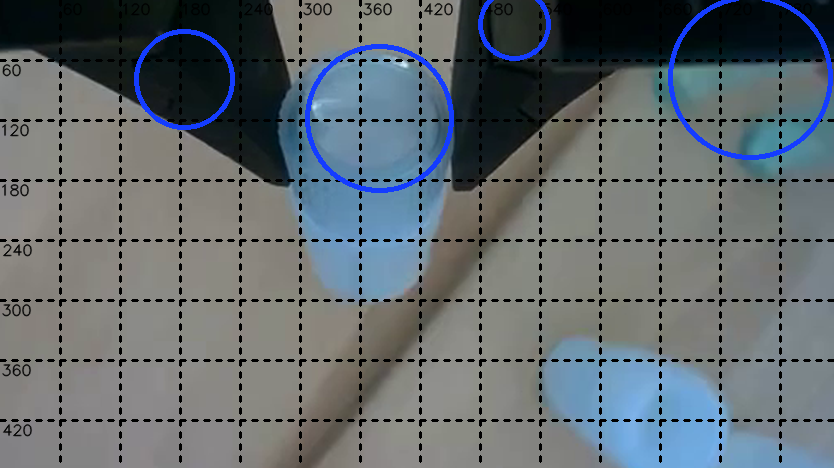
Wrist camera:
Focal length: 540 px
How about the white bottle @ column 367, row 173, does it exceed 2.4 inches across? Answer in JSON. {"answer": false}
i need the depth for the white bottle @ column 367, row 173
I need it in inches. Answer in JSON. {"answer_in": 3}
